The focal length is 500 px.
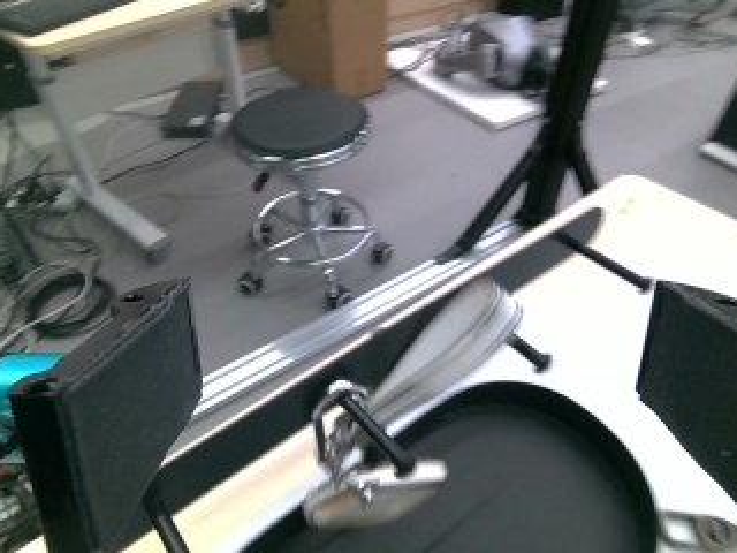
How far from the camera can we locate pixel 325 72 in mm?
2118

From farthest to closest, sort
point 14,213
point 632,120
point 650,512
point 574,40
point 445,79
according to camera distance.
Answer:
point 445,79 > point 632,120 > point 14,213 > point 574,40 > point 650,512

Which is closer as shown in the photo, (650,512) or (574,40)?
(650,512)

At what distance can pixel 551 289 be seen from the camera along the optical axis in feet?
1.547

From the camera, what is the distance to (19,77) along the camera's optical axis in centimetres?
208.4

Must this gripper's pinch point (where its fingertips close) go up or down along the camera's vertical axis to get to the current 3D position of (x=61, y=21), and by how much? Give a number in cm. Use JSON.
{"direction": "up", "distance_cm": 53.1}

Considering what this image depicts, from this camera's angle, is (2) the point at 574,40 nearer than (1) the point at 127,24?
No

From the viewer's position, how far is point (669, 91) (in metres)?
2.205

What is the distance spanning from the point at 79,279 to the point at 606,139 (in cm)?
186.8

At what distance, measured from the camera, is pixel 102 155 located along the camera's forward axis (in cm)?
186.5

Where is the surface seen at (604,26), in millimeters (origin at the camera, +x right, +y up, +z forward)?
(529, 560, 1112)

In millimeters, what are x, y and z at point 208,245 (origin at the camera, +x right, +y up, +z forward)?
(-475, 92, 1483)

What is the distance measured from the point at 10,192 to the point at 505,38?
6.211 ft

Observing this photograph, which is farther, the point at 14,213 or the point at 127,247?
the point at 14,213

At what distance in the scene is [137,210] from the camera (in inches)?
63.43

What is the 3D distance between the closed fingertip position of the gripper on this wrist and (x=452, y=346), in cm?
7.3

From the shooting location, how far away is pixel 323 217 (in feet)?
5.009

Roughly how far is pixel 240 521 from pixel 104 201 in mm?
1460

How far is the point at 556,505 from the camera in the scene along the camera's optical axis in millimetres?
324

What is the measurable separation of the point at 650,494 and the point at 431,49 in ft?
8.460

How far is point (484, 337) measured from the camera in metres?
0.180

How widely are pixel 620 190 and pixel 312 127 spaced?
693 millimetres

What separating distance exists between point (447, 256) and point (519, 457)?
1052 millimetres

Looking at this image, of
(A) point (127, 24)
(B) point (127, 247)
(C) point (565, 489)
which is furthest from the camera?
(B) point (127, 247)

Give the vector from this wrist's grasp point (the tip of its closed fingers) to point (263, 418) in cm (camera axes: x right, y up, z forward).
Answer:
(-4.3, -3.8, 4.8)

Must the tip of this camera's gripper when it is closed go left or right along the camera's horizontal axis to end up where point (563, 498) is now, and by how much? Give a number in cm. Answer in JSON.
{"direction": "right", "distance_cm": 11.8}

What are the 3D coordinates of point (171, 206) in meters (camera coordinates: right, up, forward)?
(-0.643, 0.230, 1.631)
